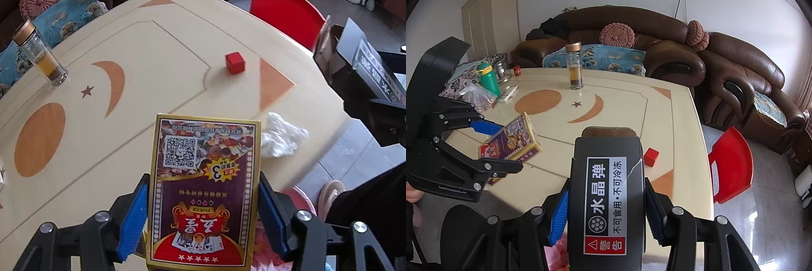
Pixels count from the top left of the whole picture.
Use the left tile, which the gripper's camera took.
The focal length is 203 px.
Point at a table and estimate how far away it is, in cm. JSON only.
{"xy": [155, 63], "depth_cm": 41.8}
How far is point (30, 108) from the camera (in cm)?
42.1
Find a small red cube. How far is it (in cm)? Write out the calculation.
Pixel: (235, 63)
Edge pixels: (232, 52), (238, 74)
Apparent span = √((238 - 232)² + (74 - 52)²) = 23 px
True span ≈ 4.2 cm
Distance from the camera = focal length · true span / apparent span = 203 · 4.2 / 23 = 37.1 cm
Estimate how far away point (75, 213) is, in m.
0.277
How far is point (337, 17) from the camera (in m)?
1.218
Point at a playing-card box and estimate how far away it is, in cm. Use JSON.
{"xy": [203, 195], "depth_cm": 10.0}
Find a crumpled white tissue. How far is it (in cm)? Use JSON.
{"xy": [280, 136], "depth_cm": 29.2}
